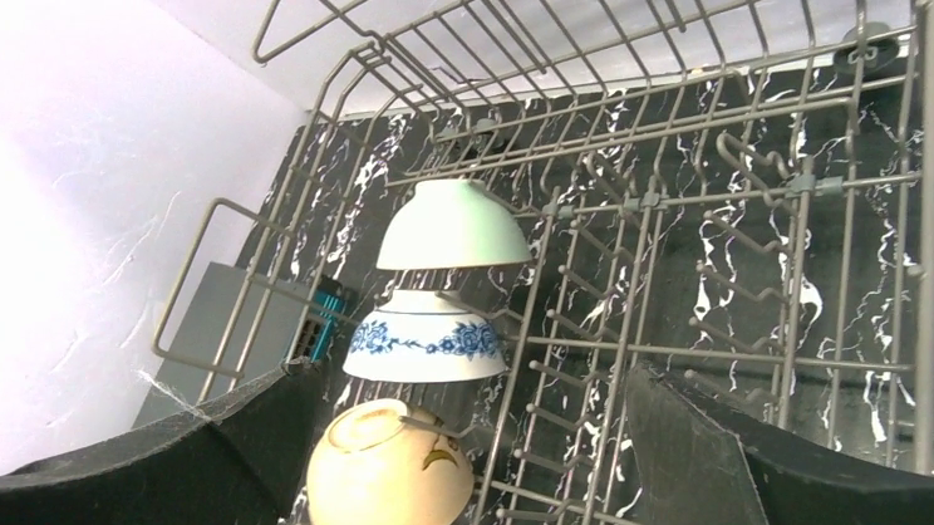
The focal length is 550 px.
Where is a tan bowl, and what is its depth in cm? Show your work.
Position in the image: (388, 480)
Edges: (311, 515), (455, 442)
Apparent size = √((455 - 311)² + (515 - 442)²) = 161 px
Real size ≈ 10.2 cm
Distance = focal length × real size / apparent size = 550 × 10.2 / 161 = 34.8 cm
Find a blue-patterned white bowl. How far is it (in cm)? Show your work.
Position in the image: (424, 342)
Edges: (353, 336), (496, 336)
Apparent size = 496 - 353 = 143 px
Real size ≈ 9.9 cm
Distance = focal length × real size / apparent size = 550 × 9.9 / 143 = 38.1 cm
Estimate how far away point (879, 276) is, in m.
0.324
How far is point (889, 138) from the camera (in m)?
0.348
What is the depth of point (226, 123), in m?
0.814
